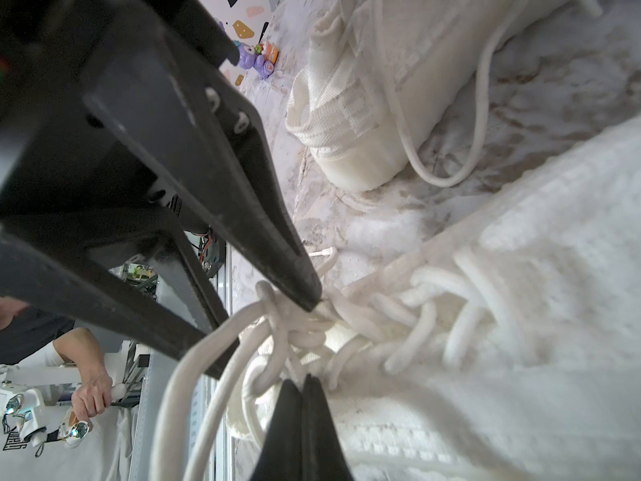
Query: distance the surface at (x=528, y=213) and the surface at (x=221, y=393)
[mm]
Result: Looks like 95 millimetres.
Query: The surface at (x=436, y=71) closer than the surface at (x=506, y=214)? Yes or no?
Result: No.
Query: camera to the surface at (x=528, y=213) distance pls
[mm]
Result: Around 75 millimetres.
Query: Say which is nearer to the lens: the surface at (x=564, y=395) or the surface at (x=459, y=105).
Result: The surface at (x=564, y=395), it seems.
Query: From the camera, how far is the surface at (x=221, y=393) (mm)?
Result: It's 74 millimetres away.
Query: How far does the camera sit from the surface at (x=194, y=361) (mm)?
Result: Close to 68 millimetres.
